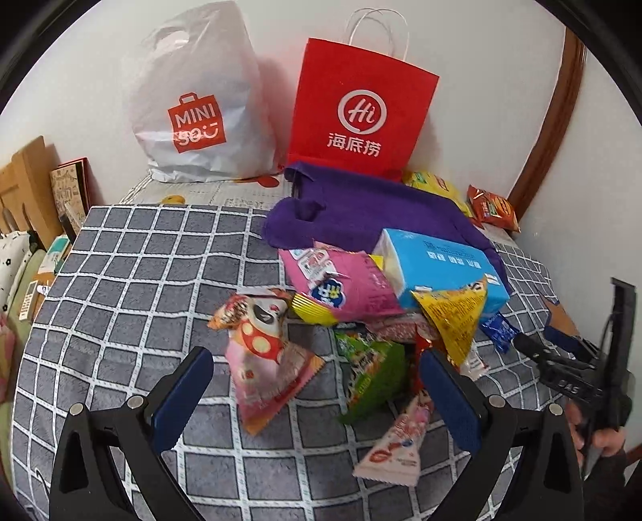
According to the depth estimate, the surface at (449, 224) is 42.0 centimeters from the camera.
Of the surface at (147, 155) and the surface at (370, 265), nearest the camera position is the surface at (370, 265).
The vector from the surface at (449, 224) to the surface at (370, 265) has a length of 32.5 centimeters.
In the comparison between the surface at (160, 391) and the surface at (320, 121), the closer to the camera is the surface at (160, 391).
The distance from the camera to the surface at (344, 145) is 39.1 centimeters.
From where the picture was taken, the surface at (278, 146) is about 45.5 centimeters away.
